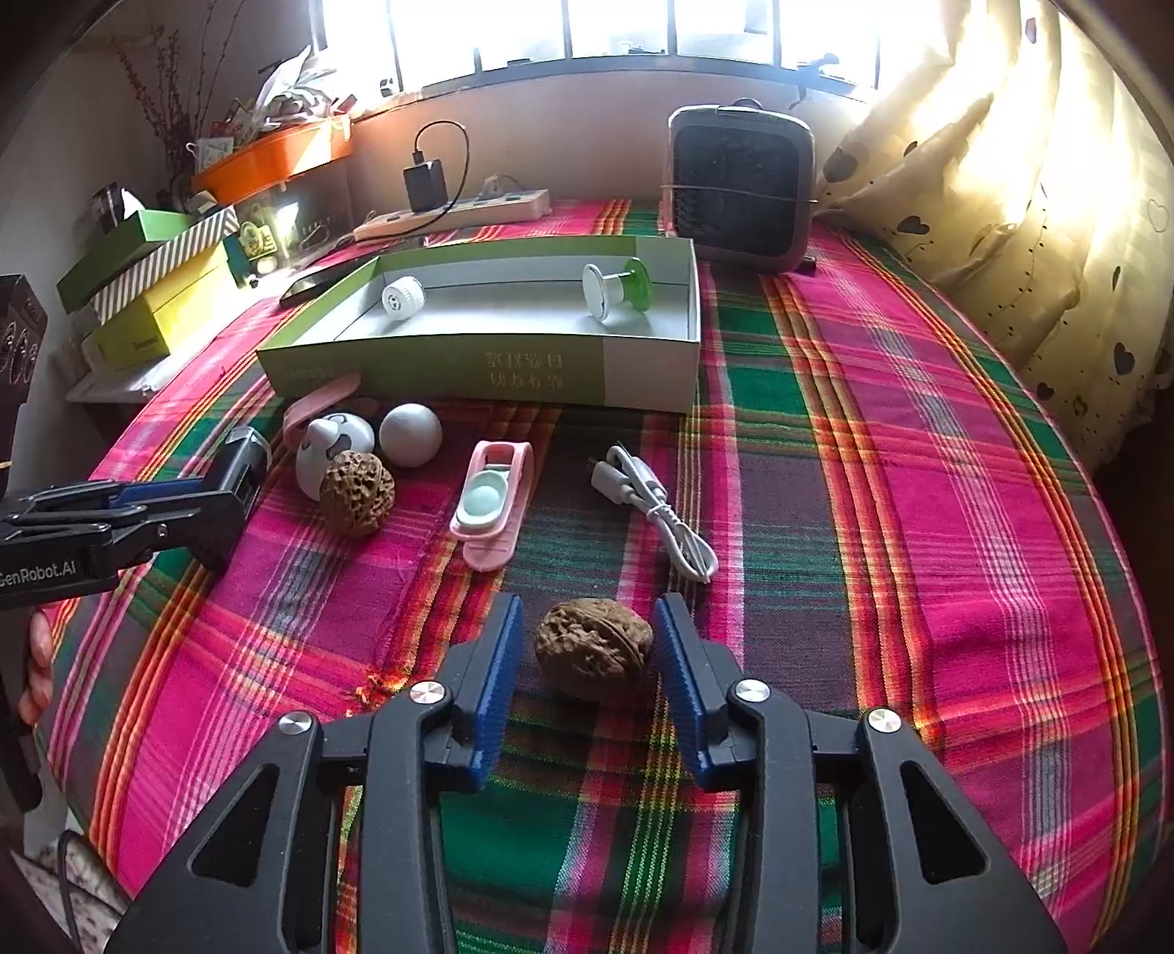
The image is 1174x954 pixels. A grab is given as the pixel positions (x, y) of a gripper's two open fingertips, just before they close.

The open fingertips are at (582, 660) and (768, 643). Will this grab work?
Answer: No

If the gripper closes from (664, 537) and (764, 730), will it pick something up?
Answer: No

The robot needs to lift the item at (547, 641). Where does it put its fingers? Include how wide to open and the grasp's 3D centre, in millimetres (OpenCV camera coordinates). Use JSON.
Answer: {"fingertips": [[500, 668], [690, 647]], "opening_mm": 52, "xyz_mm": [3, 45, 115]}

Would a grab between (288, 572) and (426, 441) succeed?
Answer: No

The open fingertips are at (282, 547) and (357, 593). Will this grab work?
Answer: No

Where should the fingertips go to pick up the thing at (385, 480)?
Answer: [[318, 486], [428, 542]]

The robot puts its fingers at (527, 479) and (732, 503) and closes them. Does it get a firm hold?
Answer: No

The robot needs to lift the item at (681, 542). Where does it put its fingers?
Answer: [[619, 533], [679, 492]]

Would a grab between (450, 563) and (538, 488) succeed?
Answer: No

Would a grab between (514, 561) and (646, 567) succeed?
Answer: No

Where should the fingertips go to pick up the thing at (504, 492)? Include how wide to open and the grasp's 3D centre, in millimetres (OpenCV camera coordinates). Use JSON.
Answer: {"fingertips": [[448, 506], [556, 511]], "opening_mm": 40, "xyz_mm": [-29, 6, 154]}

